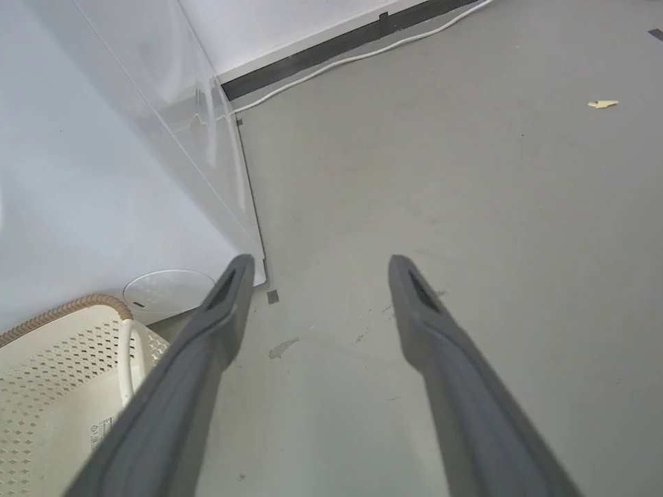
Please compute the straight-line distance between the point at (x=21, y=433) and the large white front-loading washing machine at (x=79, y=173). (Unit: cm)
~43.0 centimetres
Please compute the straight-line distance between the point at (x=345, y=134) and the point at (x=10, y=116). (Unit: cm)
~51.8 centimetres
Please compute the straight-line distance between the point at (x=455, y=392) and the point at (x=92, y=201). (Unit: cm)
~32.6 centimetres
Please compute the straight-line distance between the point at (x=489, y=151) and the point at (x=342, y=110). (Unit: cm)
~29.2 centimetres
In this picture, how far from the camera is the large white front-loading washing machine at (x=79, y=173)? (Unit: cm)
~25.7 centimetres
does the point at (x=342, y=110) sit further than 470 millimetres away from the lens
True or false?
True
